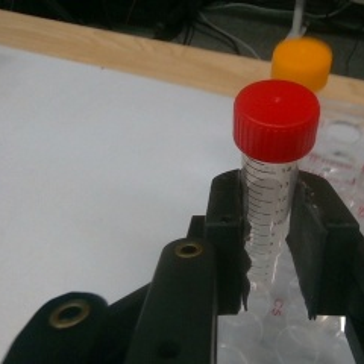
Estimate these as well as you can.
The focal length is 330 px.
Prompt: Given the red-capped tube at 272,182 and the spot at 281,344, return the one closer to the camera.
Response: red-capped tube at 272,182

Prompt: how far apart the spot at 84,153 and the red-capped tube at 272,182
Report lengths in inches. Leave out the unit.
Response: 8.5

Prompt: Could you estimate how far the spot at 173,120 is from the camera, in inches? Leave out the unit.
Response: 11.0

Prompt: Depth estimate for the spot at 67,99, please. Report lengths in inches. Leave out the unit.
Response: 12.3

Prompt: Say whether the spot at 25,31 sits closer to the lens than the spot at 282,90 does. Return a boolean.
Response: false

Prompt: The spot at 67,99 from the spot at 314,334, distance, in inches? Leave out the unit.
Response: 10.8

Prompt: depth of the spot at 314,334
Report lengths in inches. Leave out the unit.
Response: 5.4

